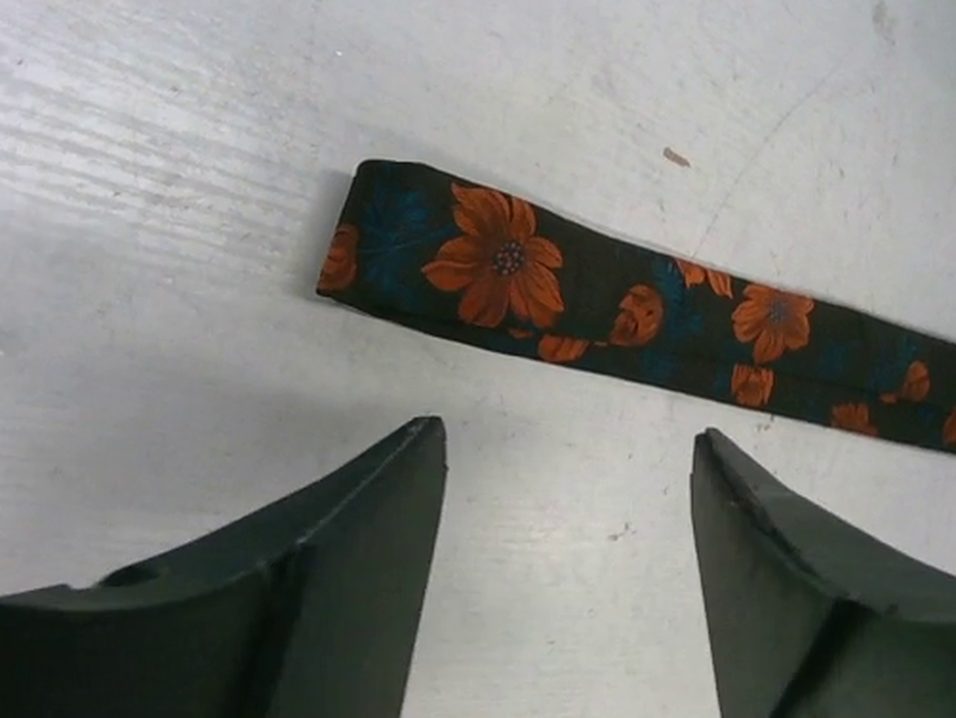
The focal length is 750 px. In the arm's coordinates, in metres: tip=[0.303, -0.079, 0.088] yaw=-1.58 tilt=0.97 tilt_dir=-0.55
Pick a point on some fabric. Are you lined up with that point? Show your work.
Fabric: pixel (438, 254)
Spot straight below the gripper: (413, 390)
Gap right in the image ≈ 0.001 m
Gap up in the image ≈ 0.038 m
Image right, in the arm's axes = (cos(yaw), sin(yaw)) = (cos(-1.58), sin(-1.58)) = (-0.009, -1.000)
Image up, in the arm's axes = (-sin(yaw), cos(yaw)) = (1.000, -0.009)
Move = gap right × image right + gap up × image up = 0.001 × (-0.009, -1.000) + 0.038 × (1.000, -0.009) = (0.038, -0.001) m
Target = tip + move = (0.303, -0.079) + (0.038, -0.001) = (0.341, -0.080) m
Distance to move = √(0.038² + (-0.001)²) = 0.038 m
Lined up (within 0.02 m)? 0.038 ≥ 0.02, so no
